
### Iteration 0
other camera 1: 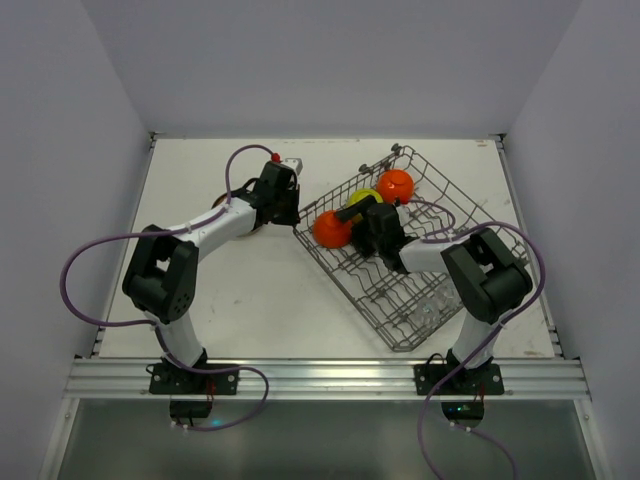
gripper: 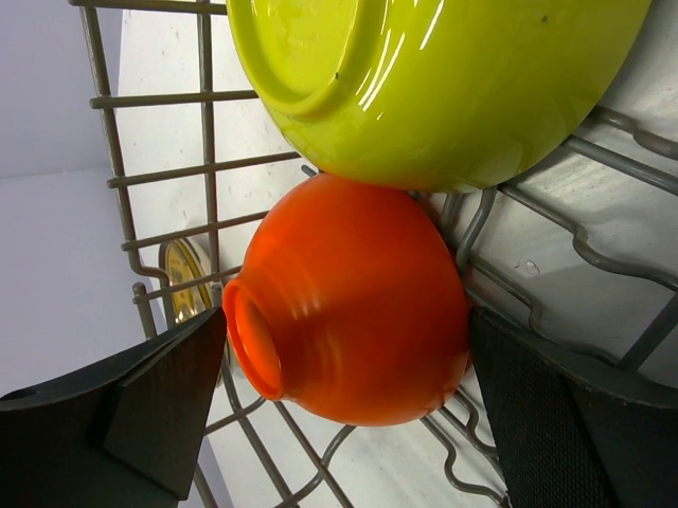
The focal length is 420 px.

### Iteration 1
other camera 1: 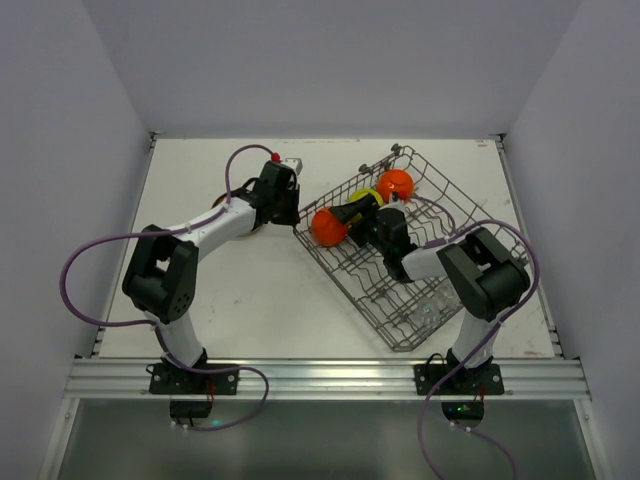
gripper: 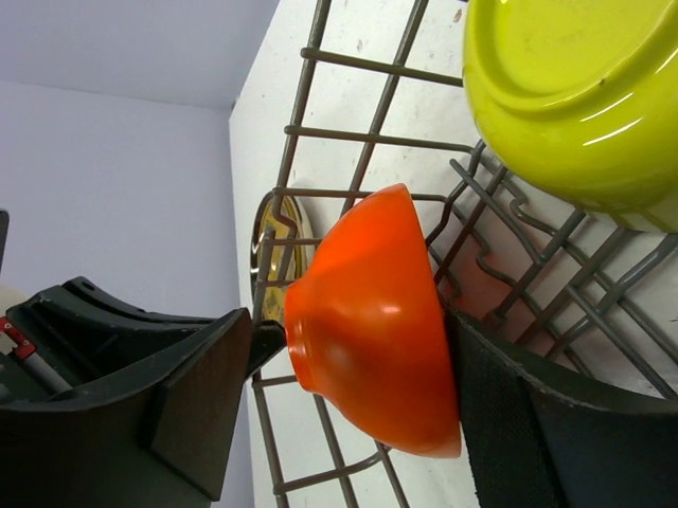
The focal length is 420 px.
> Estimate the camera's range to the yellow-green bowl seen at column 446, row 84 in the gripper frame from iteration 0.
3.1 in.
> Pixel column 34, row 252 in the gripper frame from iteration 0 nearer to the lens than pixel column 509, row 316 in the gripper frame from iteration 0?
No.
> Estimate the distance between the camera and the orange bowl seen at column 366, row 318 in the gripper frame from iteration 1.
5.0 in.
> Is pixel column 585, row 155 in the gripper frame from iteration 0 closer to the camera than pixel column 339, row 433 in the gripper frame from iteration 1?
Yes.
